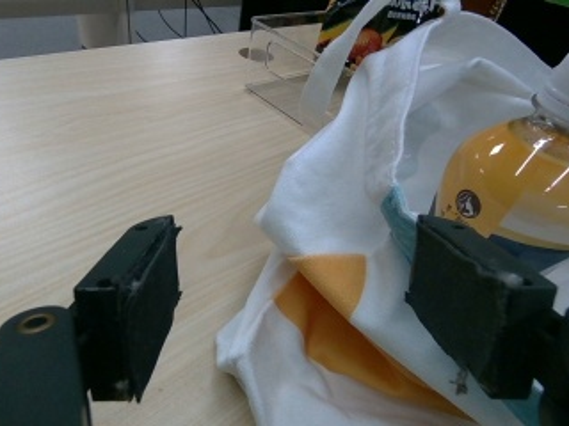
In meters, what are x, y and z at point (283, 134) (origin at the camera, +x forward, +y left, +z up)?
(0.390, 0.001, 0.080)

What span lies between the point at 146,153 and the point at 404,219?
0.846 feet

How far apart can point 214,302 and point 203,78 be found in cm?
31.2

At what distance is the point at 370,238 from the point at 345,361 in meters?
0.07

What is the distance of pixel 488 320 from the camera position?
0.07 meters

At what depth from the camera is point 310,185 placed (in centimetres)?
18.8

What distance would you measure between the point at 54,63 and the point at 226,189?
0.28m

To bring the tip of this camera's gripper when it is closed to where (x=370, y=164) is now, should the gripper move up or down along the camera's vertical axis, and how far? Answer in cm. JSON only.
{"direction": "up", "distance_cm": 2.8}

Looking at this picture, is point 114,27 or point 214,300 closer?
point 214,300

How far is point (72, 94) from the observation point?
372 mm

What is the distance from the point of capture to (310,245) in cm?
17.9

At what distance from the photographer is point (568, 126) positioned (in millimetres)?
131

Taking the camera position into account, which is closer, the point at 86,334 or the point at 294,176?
the point at 86,334

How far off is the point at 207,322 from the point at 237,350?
45mm

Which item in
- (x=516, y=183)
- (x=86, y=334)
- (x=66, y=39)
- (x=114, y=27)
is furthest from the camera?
(x=66, y=39)

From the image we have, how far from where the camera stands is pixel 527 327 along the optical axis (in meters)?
0.07

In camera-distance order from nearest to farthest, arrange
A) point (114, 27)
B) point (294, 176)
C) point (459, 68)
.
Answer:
1. point (294, 176)
2. point (459, 68)
3. point (114, 27)

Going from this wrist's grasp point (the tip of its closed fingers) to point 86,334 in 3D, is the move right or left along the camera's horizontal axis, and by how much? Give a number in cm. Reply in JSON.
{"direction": "left", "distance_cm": 3.7}

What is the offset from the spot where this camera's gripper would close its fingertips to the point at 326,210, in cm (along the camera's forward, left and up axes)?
(7.3, -1.6, 0.9)

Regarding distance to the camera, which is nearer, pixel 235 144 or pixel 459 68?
pixel 459 68

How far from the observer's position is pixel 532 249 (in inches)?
5.74

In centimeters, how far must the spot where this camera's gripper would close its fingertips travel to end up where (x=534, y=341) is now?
6.2

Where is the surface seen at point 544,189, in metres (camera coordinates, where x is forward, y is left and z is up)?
(0.137, -0.089, 0.008)

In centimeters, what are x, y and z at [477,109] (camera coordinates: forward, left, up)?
(28.6, -14.0, 7.6)

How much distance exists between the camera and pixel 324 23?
0.46 m

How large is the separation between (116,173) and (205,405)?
0.637ft

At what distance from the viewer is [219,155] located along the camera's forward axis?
34.3 cm
